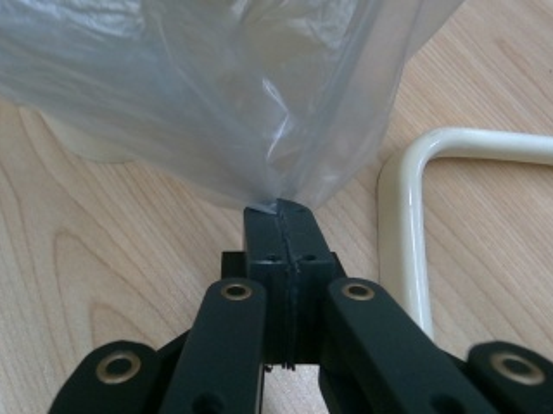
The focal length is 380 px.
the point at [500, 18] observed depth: 8.2 in
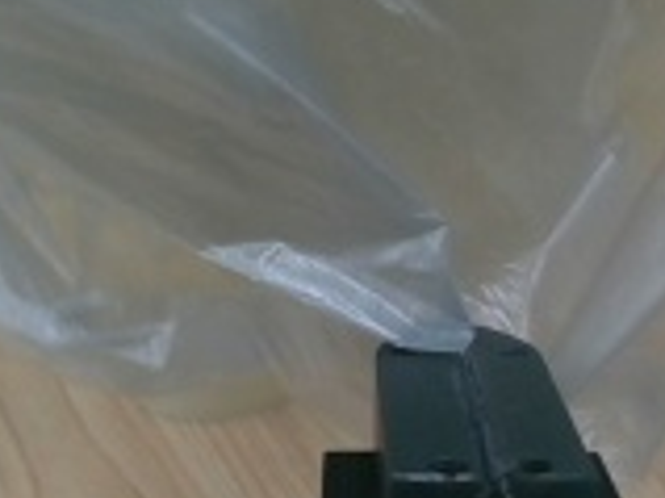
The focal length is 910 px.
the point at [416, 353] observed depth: 4.2 in
